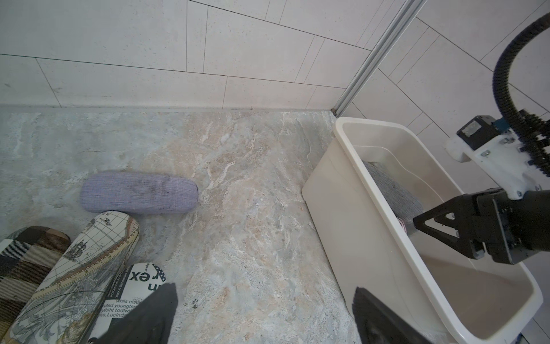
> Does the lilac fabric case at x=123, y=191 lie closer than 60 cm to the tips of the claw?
yes
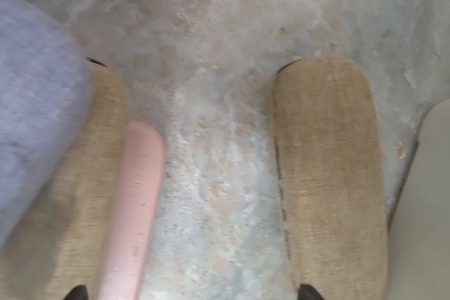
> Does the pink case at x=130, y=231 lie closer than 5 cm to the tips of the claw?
no
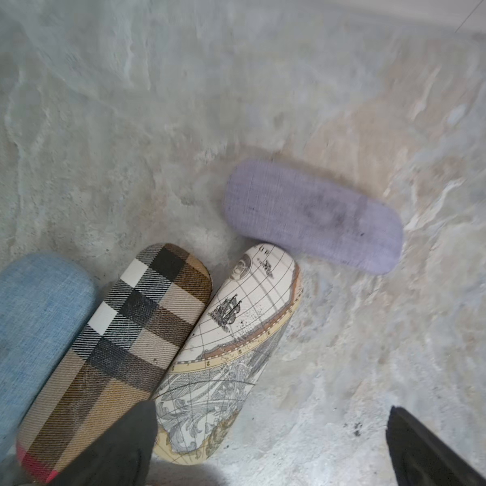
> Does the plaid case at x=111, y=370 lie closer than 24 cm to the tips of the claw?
yes
